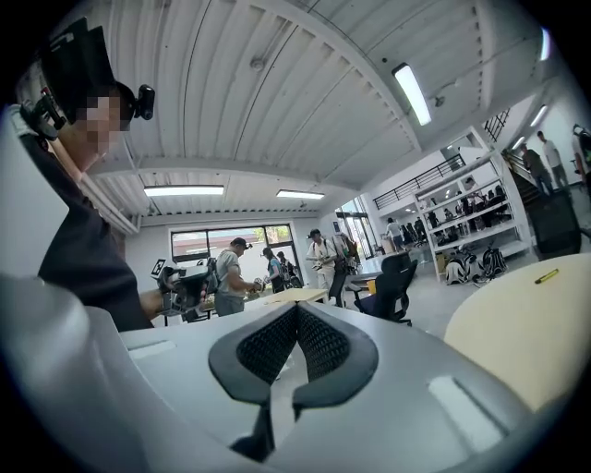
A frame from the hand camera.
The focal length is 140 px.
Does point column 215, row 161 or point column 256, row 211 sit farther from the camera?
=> Point column 256, row 211
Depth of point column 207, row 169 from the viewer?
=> 167 centimetres
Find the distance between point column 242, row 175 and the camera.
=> 204 centimetres
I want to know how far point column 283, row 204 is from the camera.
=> 399 centimetres
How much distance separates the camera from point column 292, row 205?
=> 425 centimetres
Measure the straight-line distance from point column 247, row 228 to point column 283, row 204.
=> 129 centimetres
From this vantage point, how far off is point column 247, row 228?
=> 398 centimetres
